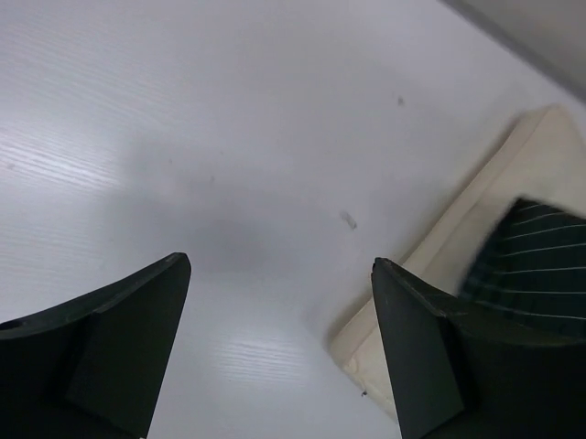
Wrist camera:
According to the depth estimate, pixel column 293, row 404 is 45.0 cm from the camera.
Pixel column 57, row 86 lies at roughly 31.1 cm from the camera.
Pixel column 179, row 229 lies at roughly 36.8 cm from the camera.
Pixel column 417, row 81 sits 46.6 cm from the camera.
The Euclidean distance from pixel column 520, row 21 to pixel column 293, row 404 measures 59.8 cm.
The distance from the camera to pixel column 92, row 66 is 31.9 cm.
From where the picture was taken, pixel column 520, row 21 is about 49.1 cm away.
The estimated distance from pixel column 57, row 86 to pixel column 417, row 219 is 43.5 cm.
